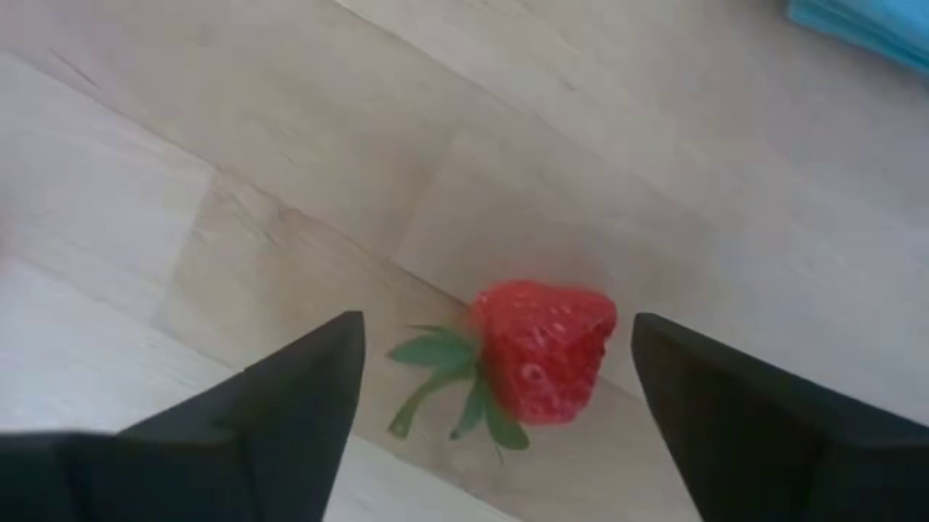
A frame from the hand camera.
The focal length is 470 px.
gripper tip distance to the strawberry seen at <542, 348> (cm): 1
